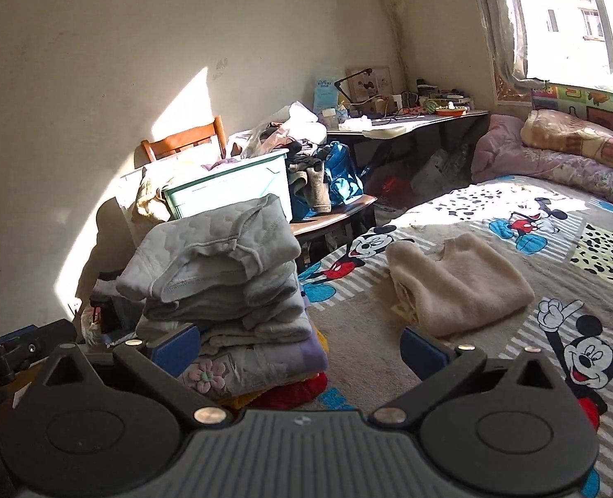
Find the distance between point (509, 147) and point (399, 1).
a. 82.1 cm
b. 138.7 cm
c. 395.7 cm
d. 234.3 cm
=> b
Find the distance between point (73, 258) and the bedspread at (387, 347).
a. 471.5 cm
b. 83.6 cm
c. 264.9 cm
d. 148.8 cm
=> d
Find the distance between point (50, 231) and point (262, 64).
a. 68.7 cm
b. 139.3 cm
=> b
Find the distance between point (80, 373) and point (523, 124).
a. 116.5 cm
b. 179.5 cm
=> b
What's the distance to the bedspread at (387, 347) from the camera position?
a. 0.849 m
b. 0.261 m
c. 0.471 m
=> c
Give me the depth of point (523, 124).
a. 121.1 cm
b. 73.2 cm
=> a
